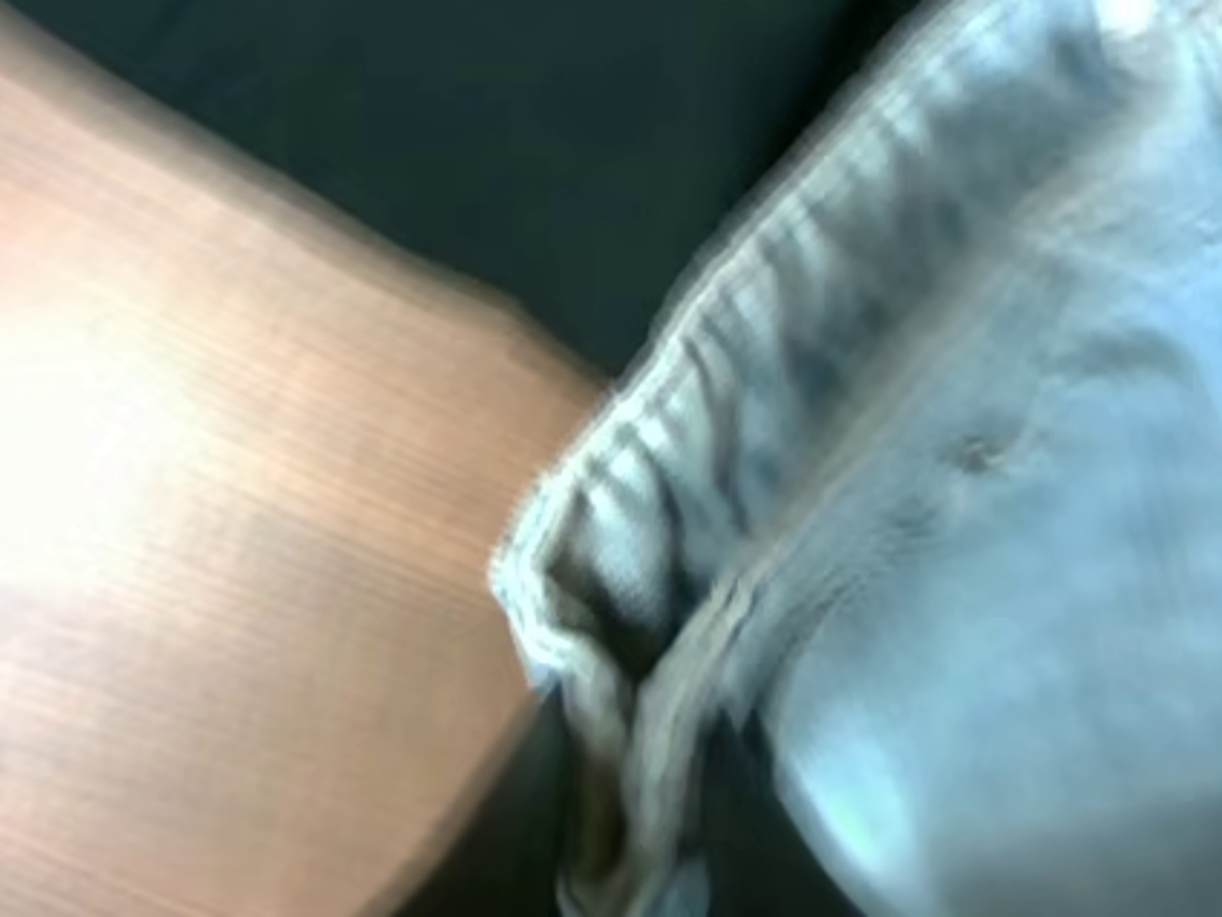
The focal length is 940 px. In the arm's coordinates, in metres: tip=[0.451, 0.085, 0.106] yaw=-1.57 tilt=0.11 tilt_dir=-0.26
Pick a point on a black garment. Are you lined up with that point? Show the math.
Black garment: pixel (514, 56)
Spot straight below the gripper: (623, 369)
Gap right in the image ≈ -0.018 m
Gap up in the image ≈ 0.065 m
Image right, in the arm's axes = (cos(yaw), sin(yaw)) = (cos(-1.57), sin(-1.57)) = (0.001, -1.000)
Image up, in the arm's axes = (-sin(yaw), cos(yaw)) = (1.000, 0.001)
Move = gap right * image right + gap up * image up = -0.018 * (0.001, -1.000) + 0.065 * (1.000, 0.001) = (0.065, 0.018) m
Goal = tip + move = (0.451, 0.085) + (0.065, 0.018) = (0.516, 0.103) m
Distance to move = sqrt(0.065^2 + 0.018^2) = 0.067 m
Lined up (within 0.02 m)? 0.067 >= 0.02, so no
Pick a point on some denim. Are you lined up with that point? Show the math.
Denim: pixel (1053, 494)
Spot straight below the gripper: (623, 369)
Gap right in the image ≈ 0.089 m
Gap up in the image ≈ -0.019 m
Image right, in the arm's axes = (cos(yaw), sin(yaw)) = (cos(-1.57), sin(-1.57)) = (0.001, -1.000)
Image up, in the arm's axes = (-sin(yaw), cos(yaw)) = (1.000, 0.001)
Move = gap right * image right + gap up * image up = 0.089 * (0.001, -1.000) + (-0.019) * (1.000, 0.001) = (-0.019, -0.089) m
Goal = tip + move = (0.451, 0.085) + (-0.019, -0.089) = (0.432, -0.004) m
Distance to move = sqrt((-0.019)^2 + (-0.089)^2) = 0.091 m
Lined up (within 0.02 m)? 0.091 >= 0.02, so no
